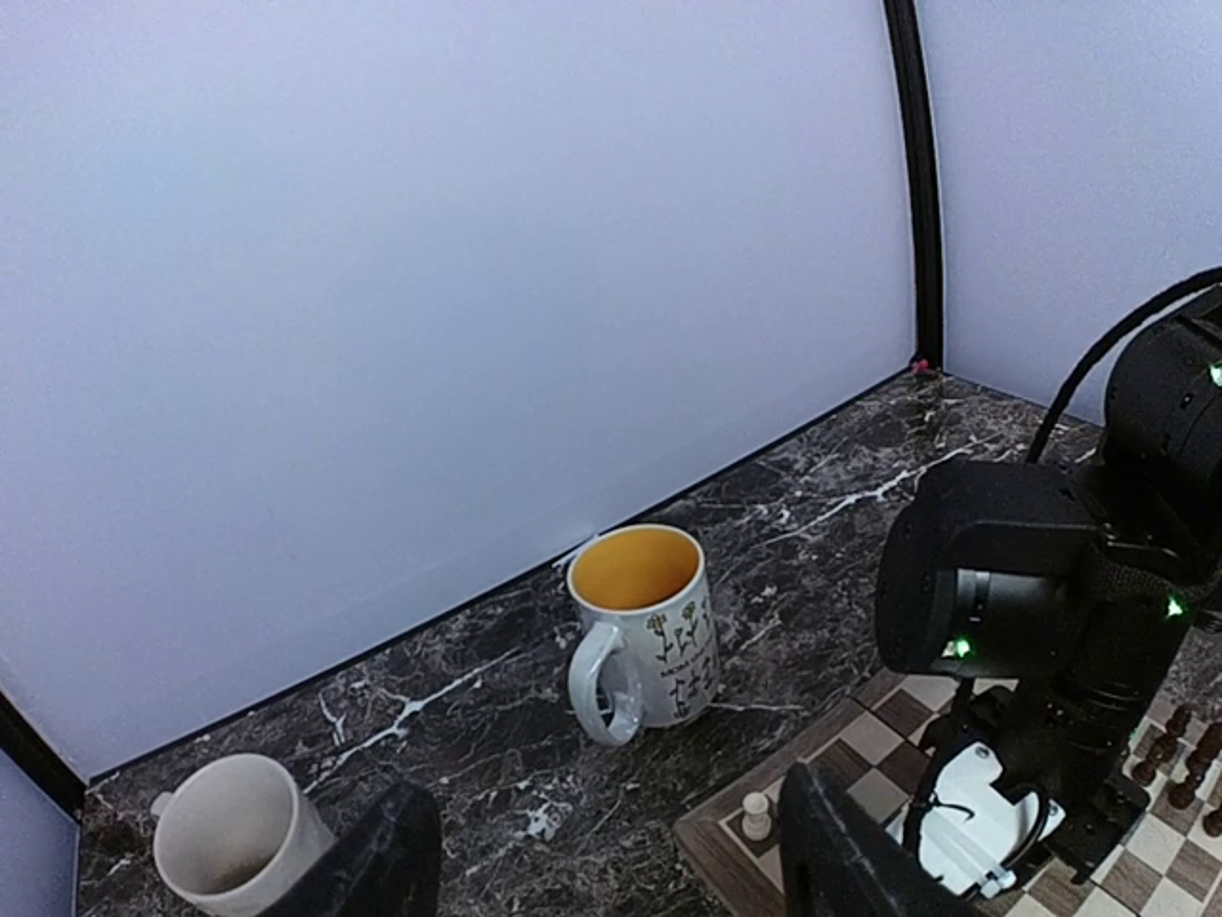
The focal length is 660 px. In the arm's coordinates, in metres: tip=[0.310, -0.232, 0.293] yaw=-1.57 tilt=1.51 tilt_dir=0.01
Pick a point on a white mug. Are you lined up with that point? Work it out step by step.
White mug: pixel (638, 587)
Spot straight below the gripper: below the image
Offset right in the image: about -0.014 m
Offset up in the image: about 0.299 m
Image right, in the arm's axes = (cos(yaw), sin(yaw)) = (cos(-1.57), sin(-1.57)) = (0.001, -1.000)
Image up, in the arm's axes = (-sin(yaw), cos(yaw)) = (1.000, 0.001)
Move = offset right * image right + offset up * image up = -0.014 * (0.001, -1.000) + 0.299 * (1.000, 0.001) = (0.299, 0.014) m
Goal = tip + move = (0.310, -0.232) + (0.299, 0.014) = (0.609, -0.218) m
Distance to move = sqrt(0.299^2 + 0.014^2) = 0.299 m
Lined up (within 0.02 m)? 0.299 >= 0.02, so no
